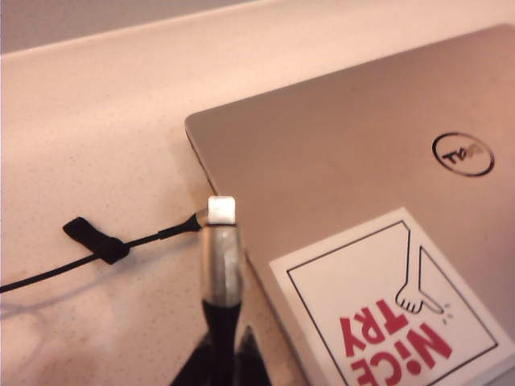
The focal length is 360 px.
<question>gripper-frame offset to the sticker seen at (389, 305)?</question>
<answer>0.072 m to the right, 0.061 m down, 0.071 m forward</answer>
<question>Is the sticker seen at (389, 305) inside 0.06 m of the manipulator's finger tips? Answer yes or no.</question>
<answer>no</answer>
